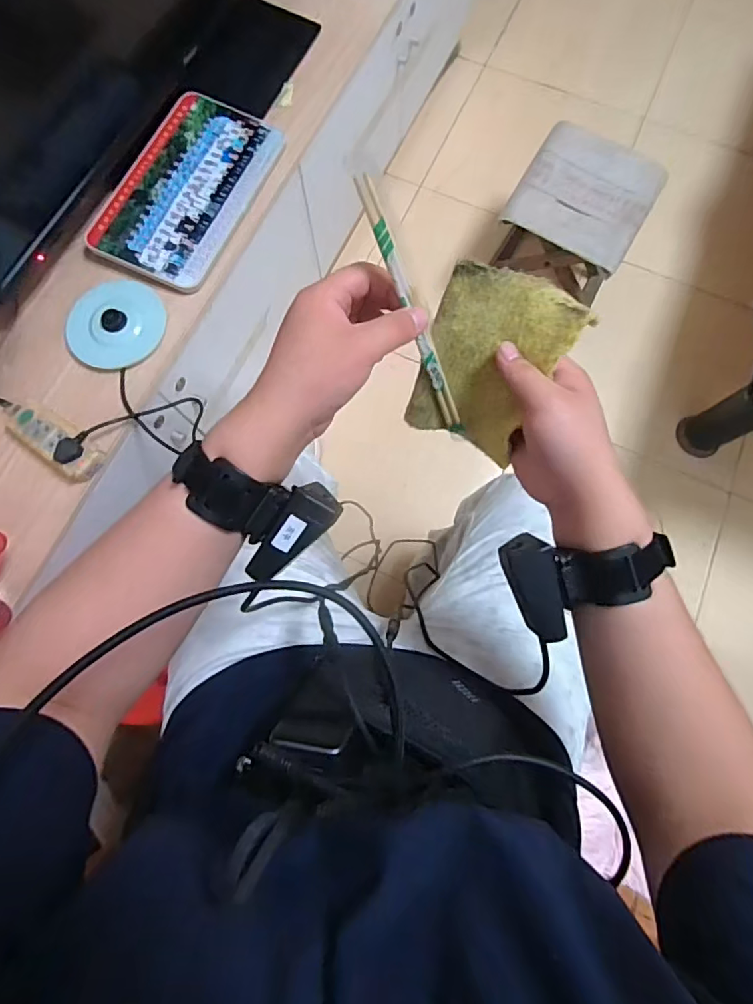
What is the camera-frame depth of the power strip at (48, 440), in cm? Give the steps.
Edges: (4, 413), (99, 469)
Real size parallel to the image plane ≈ 16.1 cm
Apparent size = √((99 - 4)² + (469 - 413)²) = 110 px
Focal length ≈ 520 px
Depth = focal length · real size / apparent size = 520 · 16.1 / 110 = 76.1 cm
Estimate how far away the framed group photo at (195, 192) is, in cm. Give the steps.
Edges: (235, 109), (133, 274)
Real size parallel to the image plane ≈ 32.9 cm
Apparent size = √((235 - 133)² + (274 - 109)²) = 194 px
Depth = focal length · real size / apparent size = 520 · 32.9 / 194 = 88.2 cm
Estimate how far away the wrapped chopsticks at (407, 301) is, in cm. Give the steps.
Edges: (361, 172), (456, 434)
Real size parallel to the image plane ≈ 19.1 cm
Apparent size = √((456 - 361)² + (434 - 172)²) = 279 px
Depth = focal length · real size / apparent size = 520 · 19.1 / 279 = 35.6 cm
